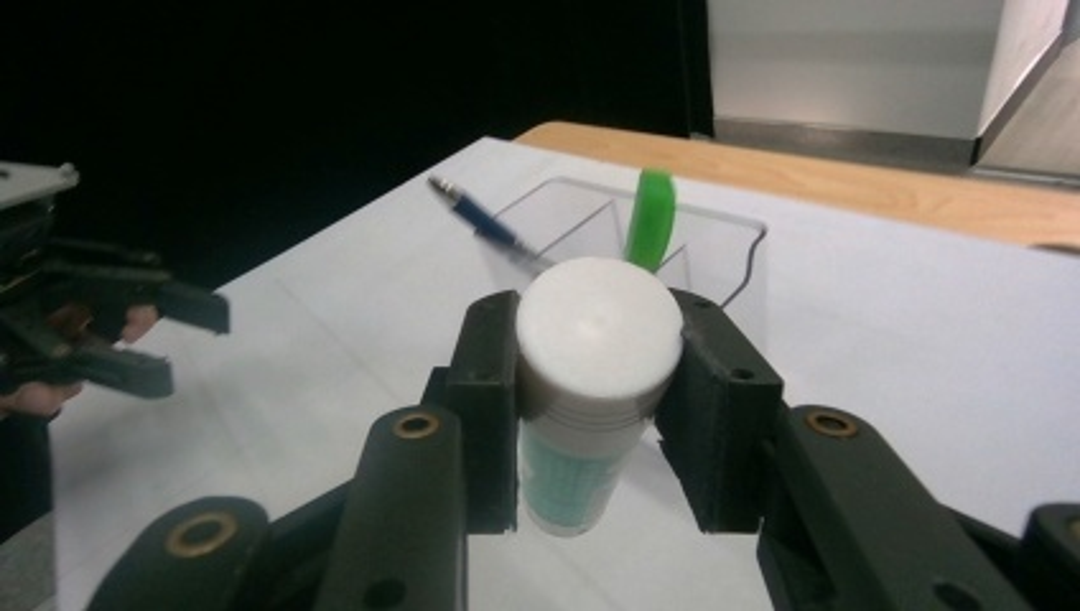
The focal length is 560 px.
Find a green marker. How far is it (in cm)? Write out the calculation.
Position in the image: (653, 202)
Opposite edges: (631, 215), (671, 223)
Apparent size = √((671 - 631)² + (223 - 215)²) = 41 px
Real size ≈ 1.7 cm
Depth = focal length × real size / apparent size = 560 × 1.7 / 41 = 23.2 cm
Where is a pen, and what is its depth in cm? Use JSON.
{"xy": [467, 210], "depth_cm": 26.4}
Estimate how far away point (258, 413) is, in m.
0.373
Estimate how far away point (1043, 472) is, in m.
0.214
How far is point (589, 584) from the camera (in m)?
0.226
